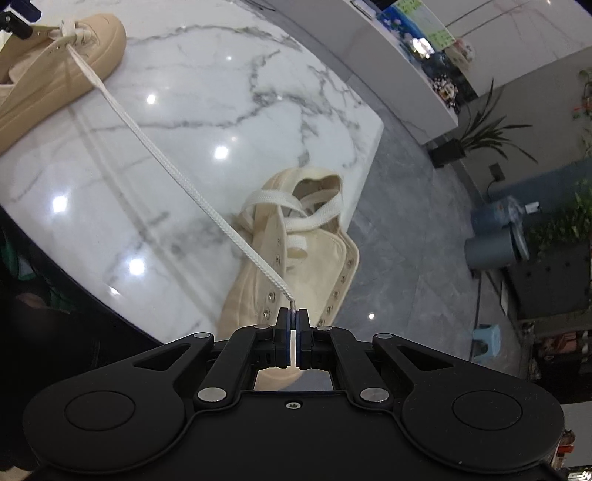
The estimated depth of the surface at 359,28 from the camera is 110.3 centimetres.
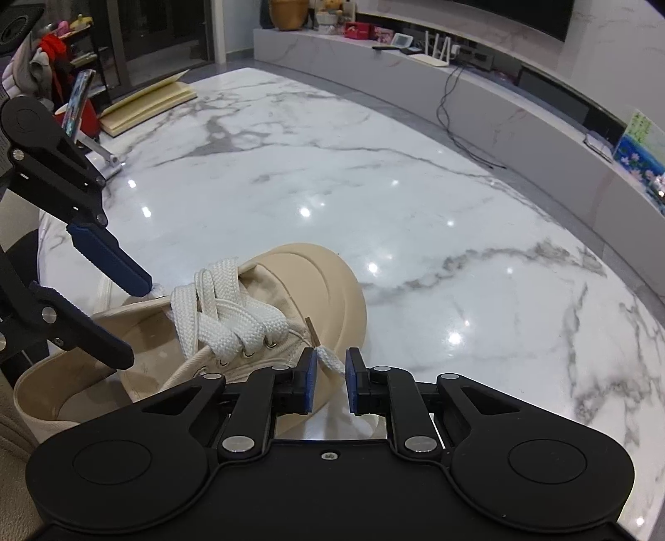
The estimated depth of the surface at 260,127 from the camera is 44.4 centimetres.
